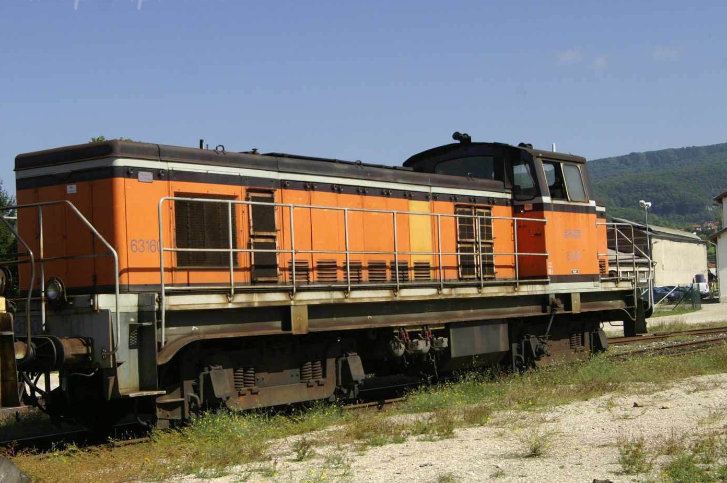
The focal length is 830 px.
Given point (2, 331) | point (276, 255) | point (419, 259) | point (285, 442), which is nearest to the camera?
point (2, 331)

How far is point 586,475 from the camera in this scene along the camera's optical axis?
23.6ft

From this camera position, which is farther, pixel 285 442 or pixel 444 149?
pixel 444 149

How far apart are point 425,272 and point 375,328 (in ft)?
6.86

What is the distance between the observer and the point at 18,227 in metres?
10.6

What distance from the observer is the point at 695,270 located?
209 feet

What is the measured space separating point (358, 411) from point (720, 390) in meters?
5.20

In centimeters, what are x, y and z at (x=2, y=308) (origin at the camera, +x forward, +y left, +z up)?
(724, 318, -59)

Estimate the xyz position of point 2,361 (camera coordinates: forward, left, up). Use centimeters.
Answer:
(717, 315, -104)

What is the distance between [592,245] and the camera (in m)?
16.0

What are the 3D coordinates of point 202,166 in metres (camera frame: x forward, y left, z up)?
(10.73, 2.09, 0.98)

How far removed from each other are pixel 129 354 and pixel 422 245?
6065mm

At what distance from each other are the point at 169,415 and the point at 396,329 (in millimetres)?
4008

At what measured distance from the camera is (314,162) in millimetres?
12328

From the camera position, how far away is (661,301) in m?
38.2

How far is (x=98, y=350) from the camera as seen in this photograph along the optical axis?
29.3 feet

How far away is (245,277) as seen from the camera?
11.0 m

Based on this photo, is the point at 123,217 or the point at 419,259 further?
the point at 419,259

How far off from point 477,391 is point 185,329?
487 centimetres

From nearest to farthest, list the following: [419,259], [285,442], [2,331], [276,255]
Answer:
[2,331] < [285,442] < [276,255] < [419,259]

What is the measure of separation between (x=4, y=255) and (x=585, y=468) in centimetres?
627

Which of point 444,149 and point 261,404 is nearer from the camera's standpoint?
point 261,404

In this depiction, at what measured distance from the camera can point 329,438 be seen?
31.0 feet
